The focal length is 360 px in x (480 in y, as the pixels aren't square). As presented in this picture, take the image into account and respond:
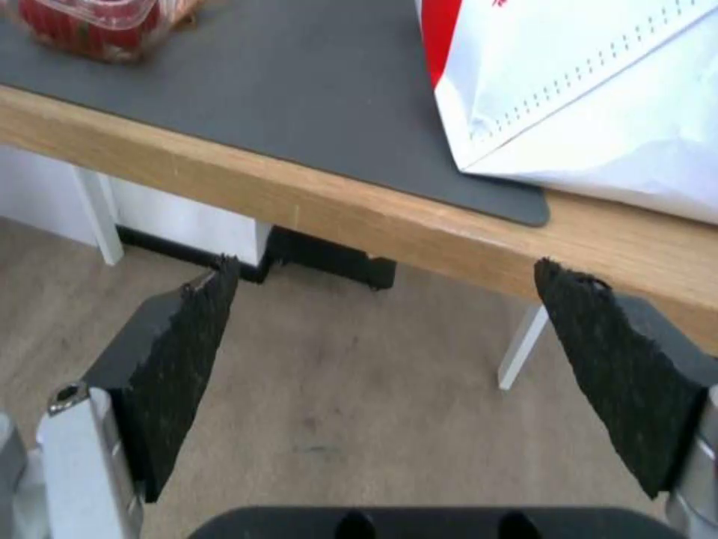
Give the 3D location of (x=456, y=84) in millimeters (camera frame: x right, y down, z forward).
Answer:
(54, -78, 204)

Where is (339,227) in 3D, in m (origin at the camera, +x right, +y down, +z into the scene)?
(-0.010, -0.017, 0.194)

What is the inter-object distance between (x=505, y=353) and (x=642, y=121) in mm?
1135

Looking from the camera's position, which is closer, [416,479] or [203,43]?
[203,43]

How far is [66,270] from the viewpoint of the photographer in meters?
1.179

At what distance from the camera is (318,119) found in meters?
0.233

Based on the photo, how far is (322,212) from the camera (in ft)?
0.630

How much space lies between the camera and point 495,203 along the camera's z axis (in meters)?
0.197

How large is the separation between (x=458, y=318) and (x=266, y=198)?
3.832 feet

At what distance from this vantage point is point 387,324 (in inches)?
48.36

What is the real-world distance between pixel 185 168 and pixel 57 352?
1.121 m

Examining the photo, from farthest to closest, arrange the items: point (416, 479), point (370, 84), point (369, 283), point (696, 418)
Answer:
1. point (369, 283)
2. point (416, 479)
3. point (370, 84)
4. point (696, 418)

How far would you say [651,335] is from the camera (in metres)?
0.082

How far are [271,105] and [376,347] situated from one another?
3.193ft

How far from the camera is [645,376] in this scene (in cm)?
8.2

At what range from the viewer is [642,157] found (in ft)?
0.608

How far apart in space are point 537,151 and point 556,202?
0.029 metres

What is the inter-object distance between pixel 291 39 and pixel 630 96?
9.82 inches

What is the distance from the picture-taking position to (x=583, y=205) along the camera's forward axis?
8.25 inches

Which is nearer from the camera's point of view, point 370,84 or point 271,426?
point 370,84

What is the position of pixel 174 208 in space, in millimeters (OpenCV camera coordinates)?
(-606, -150, 1195)

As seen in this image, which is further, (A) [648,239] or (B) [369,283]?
(B) [369,283]

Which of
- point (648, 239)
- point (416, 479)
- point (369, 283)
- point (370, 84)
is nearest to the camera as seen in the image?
point (648, 239)
